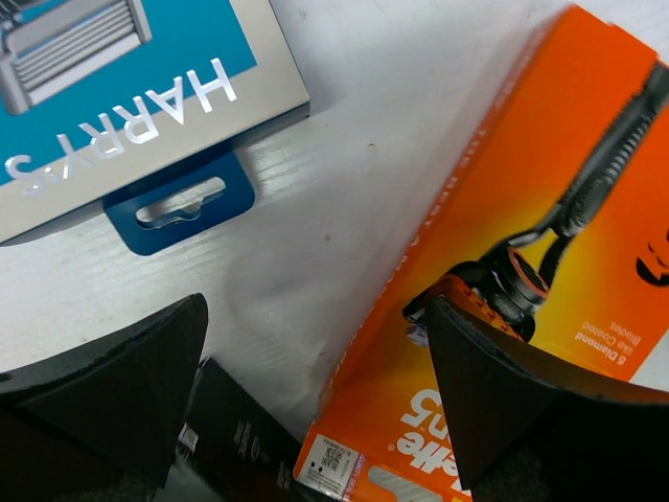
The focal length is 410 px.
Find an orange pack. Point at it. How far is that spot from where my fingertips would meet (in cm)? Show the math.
Where the fingertips would meet: at (318, 303), depth ≈ 14.9 cm
Orange pack: at (541, 235), depth ≈ 14.2 cm
Forward = object depth − fingertip depth = 14.2 − 14.9 = -0.7 cm
Right of the fingertips ≈ 7.8 cm
Down from the fingertips ≈ -2.4 cm
Total distance = √(forward² + right² + down²) = √((-0.7)² + 7.8² + (-2.4)²) = 8.2 cm
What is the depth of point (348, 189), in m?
0.160
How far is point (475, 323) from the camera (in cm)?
11.3
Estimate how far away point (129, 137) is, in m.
0.121
